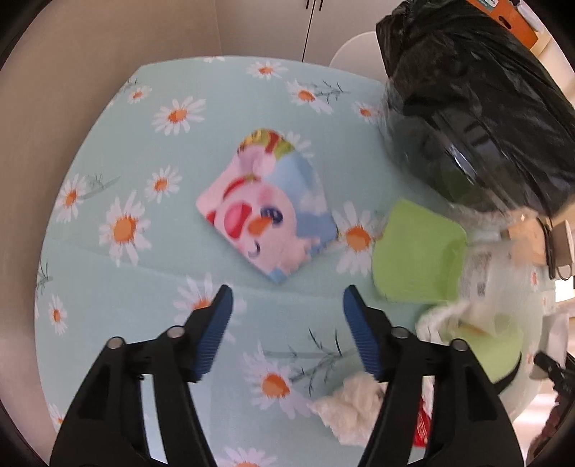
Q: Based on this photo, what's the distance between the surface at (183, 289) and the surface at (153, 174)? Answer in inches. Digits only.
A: 4.4
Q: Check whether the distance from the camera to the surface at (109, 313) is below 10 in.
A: Yes
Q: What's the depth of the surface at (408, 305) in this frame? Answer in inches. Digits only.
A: 6.5
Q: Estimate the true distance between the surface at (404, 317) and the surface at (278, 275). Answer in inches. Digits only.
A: 4.5
